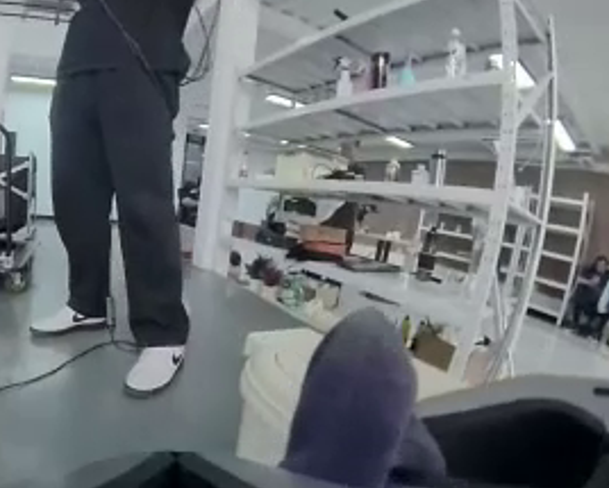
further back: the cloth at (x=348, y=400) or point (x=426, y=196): Point (x=426, y=196).
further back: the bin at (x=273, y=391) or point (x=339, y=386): The bin at (x=273, y=391).
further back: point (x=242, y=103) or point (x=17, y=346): Point (x=242, y=103).
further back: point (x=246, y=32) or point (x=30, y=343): Point (x=246, y=32).
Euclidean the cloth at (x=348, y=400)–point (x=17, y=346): 1218 mm.
